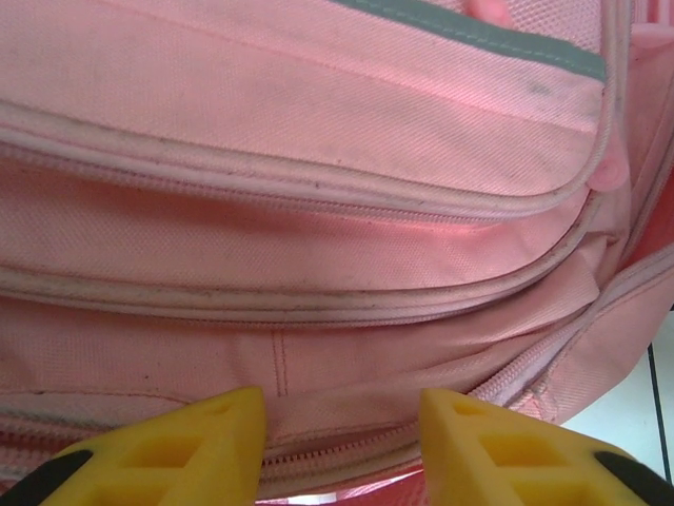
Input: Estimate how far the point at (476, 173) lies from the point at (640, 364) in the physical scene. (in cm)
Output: Approx. 16.3 centimeters.
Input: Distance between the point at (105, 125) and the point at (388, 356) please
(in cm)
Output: Approx. 8.9 centimeters.
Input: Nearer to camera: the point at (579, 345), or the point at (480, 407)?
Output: The point at (480, 407).
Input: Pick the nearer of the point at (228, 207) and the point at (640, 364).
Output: The point at (228, 207).
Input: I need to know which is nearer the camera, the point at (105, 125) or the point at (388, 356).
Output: The point at (105, 125).
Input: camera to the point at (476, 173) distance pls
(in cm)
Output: Approx. 11.7 centimeters.
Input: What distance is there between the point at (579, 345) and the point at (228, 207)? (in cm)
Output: Approx. 12.2 centimeters.
